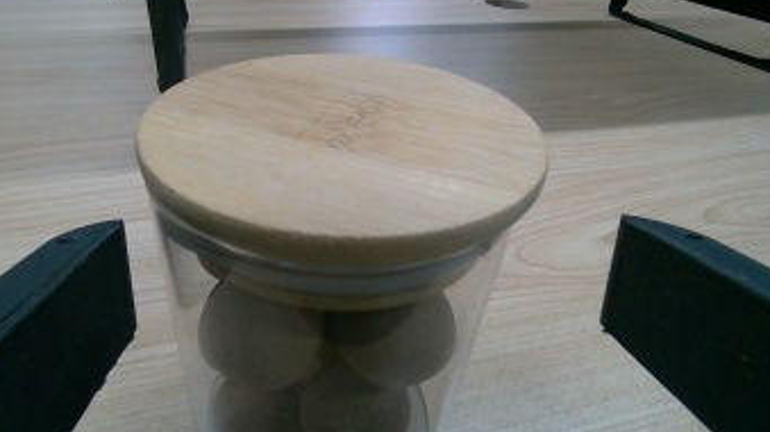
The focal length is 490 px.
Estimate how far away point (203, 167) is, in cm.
7.6
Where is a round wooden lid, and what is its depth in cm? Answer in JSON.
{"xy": [346, 162], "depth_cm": 7.9}
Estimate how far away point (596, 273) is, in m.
0.198
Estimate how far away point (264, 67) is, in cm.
11.4
